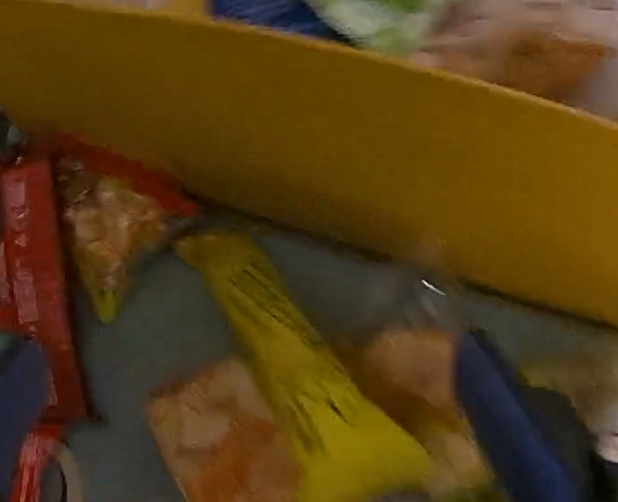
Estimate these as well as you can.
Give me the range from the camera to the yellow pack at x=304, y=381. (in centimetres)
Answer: 15.9 centimetres
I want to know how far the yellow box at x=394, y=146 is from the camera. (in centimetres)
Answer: 15.1 centimetres
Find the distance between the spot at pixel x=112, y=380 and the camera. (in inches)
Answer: 8.7 inches
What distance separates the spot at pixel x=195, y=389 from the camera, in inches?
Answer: 7.4 inches
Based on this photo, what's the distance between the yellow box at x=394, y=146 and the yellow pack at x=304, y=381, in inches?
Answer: 2.8 inches
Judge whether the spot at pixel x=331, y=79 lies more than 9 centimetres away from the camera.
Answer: Yes
